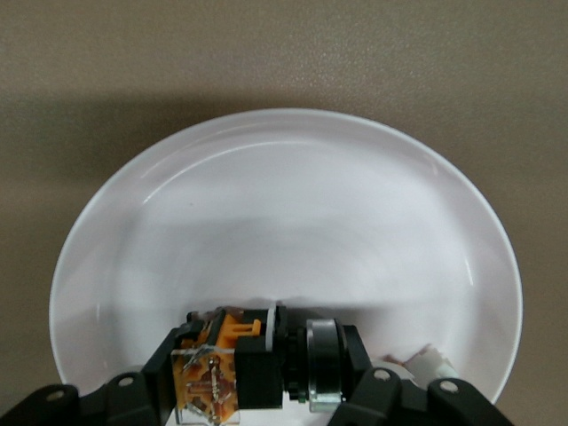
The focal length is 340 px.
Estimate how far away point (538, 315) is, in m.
0.158
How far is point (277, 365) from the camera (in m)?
0.122
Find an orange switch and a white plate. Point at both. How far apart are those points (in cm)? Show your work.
Orange switch: pixel (230, 331), depth ~ 13.1 cm
White plate: pixel (284, 177), depth ~ 13.2 cm
Gap across the image ~ 6.2 cm
Depth gap = 13.2 - 13.1 = 0.1 cm
Straight-line distance = sqrt(gap across the image**2 + depth gap**2) = sqrt(6.2**2 + 0.1**2) = 6.2 cm
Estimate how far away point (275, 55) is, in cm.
12.3
